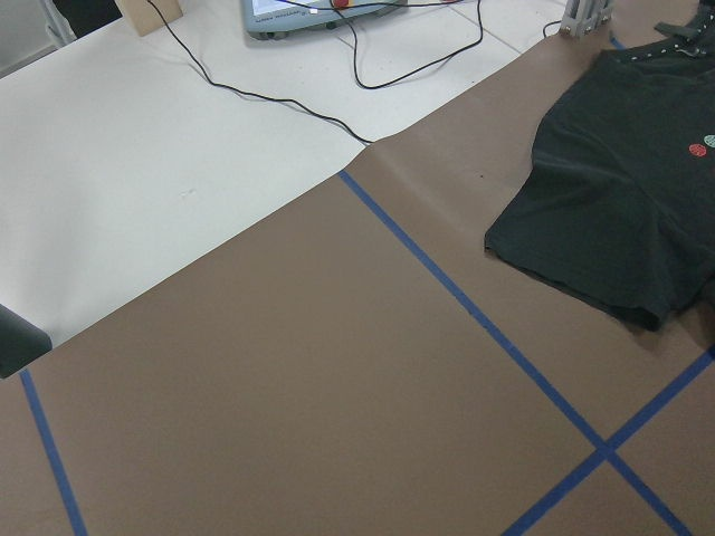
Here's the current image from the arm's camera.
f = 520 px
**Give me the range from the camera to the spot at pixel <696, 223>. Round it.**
The distance between the lens and the spot at pixel <696, 223> is 0.54 m.

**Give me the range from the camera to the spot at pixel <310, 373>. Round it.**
The distance between the lens and the spot at pixel <310, 373> is 0.50 m.

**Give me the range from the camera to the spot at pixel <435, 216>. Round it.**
The distance between the lens and the spot at pixel <435, 216> is 0.58 m.

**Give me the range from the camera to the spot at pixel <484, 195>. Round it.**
The distance between the lens and the spot at pixel <484, 195> is 0.58 m.

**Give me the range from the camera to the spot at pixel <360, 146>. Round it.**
The distance between the lens and the spot at pixel <360, 146> is 0.78 m.

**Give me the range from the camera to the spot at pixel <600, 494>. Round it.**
The distance between the lens and the spot at pixel <600, 494> is 0.42 m.

